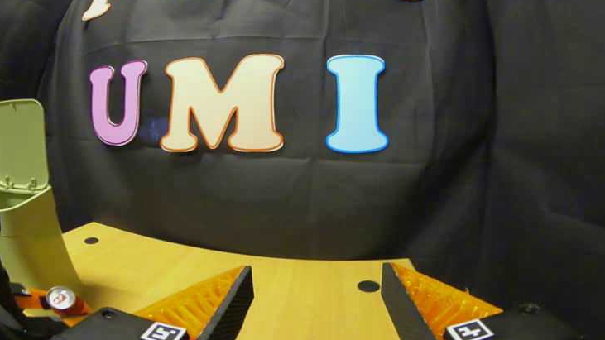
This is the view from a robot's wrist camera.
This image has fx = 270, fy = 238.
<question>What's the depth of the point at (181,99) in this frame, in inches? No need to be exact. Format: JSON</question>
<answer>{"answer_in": 27}</answer>
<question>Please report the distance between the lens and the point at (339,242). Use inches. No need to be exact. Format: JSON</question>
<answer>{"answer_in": 29}</answer>
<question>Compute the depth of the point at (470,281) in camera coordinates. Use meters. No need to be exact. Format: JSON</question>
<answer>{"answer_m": 0.71}</answer>
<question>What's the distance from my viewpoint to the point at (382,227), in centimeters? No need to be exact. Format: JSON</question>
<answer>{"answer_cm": 71}</answer>
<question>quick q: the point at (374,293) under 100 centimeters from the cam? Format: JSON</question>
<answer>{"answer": true}</answer>
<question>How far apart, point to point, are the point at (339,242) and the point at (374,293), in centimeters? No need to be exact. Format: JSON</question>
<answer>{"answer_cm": 20}</answer>
